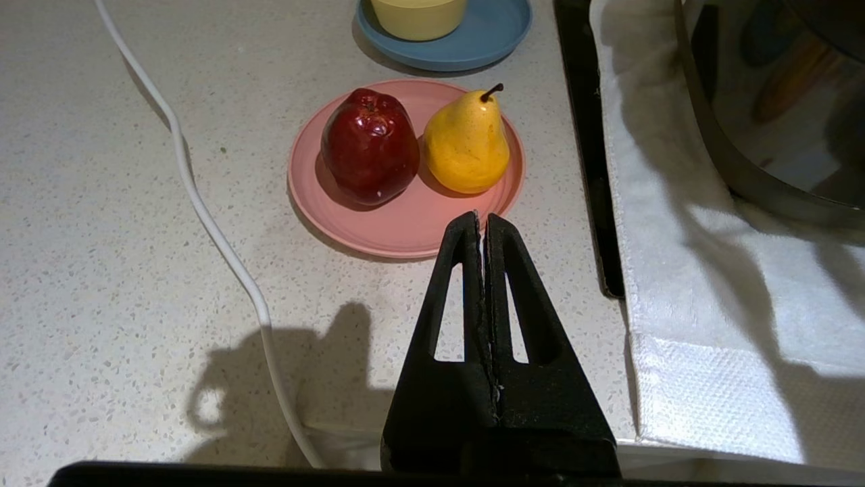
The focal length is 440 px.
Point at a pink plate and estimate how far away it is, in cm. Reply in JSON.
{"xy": [394, 230], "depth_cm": 35.8}
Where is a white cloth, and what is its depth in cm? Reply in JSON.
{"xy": [746, 286], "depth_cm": 33.1}
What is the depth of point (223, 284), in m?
0.34
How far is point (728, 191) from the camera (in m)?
0.38
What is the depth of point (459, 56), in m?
0.47
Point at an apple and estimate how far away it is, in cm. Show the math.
Pixel: (370, 151)
Opposite edges: (343, 102), (399, 193)
Apparent size = √((399 − 343)² + (193 − 102)²) = 107 px
Real size ≈ 7.9 cm
Depth = focal length × real size ÷ apparent size = 440 × 7.9 ÷ 107 = 32.5 cm
